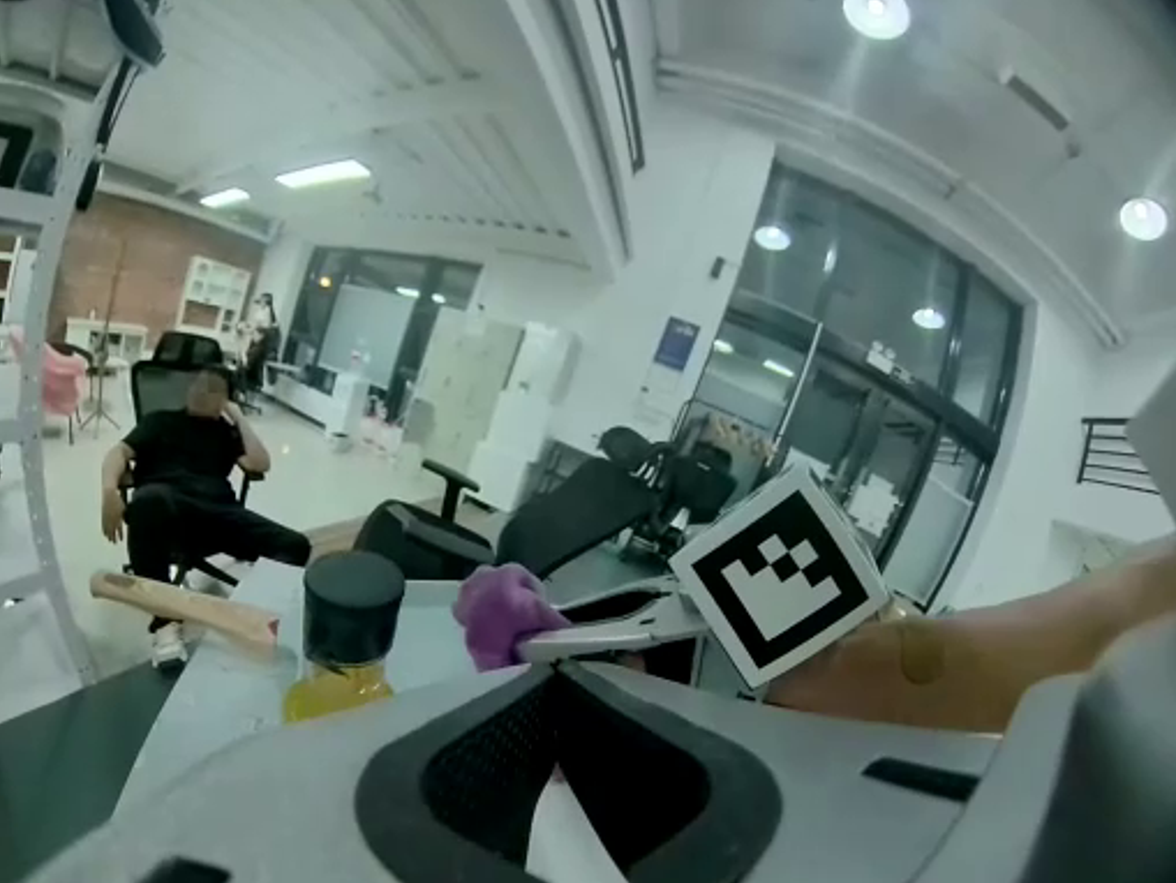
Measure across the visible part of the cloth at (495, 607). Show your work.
Real size: about 5.5 cm
Edge pixels: (472, 574), (522, 644)
Size in pixels = sqrt((522 - 472)^2 + (644 - 574)^2) = 86 px
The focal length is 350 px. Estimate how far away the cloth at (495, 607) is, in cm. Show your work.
Distance from the camera = focal length * real size / size in pixels = 350 * 5.5 / 86 = 22.4 cm
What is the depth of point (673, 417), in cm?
295.2
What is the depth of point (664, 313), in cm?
286.4
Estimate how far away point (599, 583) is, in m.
2.375
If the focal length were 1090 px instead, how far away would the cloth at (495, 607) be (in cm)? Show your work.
Distance from the camera = focal length * real size / size in pixels = 1090 * 5.5 / 86 = 69.7 cm
